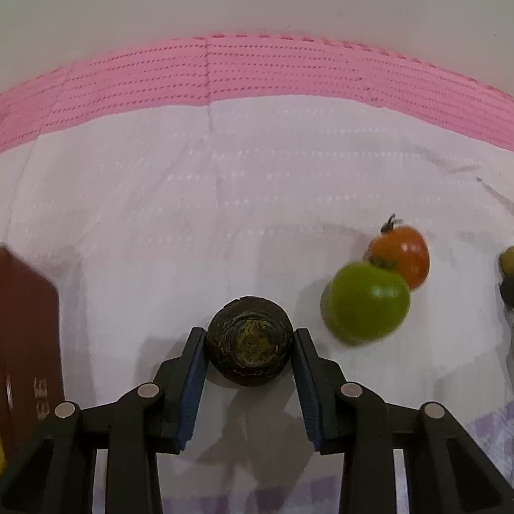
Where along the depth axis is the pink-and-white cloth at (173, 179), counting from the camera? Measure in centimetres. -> 16.1 cm.
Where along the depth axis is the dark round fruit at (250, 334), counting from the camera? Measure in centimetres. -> 10.6 cm.
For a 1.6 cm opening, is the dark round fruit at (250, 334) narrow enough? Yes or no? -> No.
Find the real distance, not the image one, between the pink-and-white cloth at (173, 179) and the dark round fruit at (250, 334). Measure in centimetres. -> 10.5 cm.
